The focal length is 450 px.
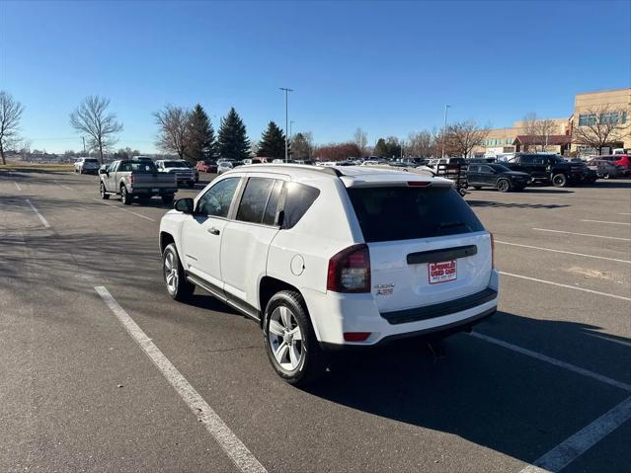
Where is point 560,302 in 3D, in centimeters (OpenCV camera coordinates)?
(330, 89, 612)

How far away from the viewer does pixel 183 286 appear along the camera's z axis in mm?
5803

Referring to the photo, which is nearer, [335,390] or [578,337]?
[335,390]

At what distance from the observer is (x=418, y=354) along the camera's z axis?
449 cm

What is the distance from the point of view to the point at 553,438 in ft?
10.2

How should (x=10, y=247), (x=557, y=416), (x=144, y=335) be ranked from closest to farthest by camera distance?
(x=557, y=416), (x=144, y=335), (x=10, y=247)

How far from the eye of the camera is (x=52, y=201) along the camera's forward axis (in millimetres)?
20424

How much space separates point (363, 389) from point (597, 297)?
4407 mm

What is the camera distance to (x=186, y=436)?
3077 millimetres

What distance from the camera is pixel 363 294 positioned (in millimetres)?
3227

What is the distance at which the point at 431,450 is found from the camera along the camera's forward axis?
2954mm

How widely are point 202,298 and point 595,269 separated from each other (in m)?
6.79

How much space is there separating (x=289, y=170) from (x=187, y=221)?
1880 mm

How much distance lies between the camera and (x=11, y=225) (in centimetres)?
1317

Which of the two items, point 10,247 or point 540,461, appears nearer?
point 540,461

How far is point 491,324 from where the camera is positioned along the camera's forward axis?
5.27m

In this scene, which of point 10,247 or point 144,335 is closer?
point 144,335

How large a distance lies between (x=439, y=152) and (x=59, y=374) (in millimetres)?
79695

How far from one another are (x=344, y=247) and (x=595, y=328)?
367 centimetres

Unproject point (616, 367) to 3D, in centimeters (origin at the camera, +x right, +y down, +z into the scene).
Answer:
(276, 121, 417)

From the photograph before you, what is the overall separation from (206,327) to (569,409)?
3569 mm

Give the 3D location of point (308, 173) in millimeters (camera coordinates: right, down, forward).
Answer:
(-60, -547, 3926)

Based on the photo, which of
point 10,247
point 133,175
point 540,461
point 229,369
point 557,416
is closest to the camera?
point 540,461
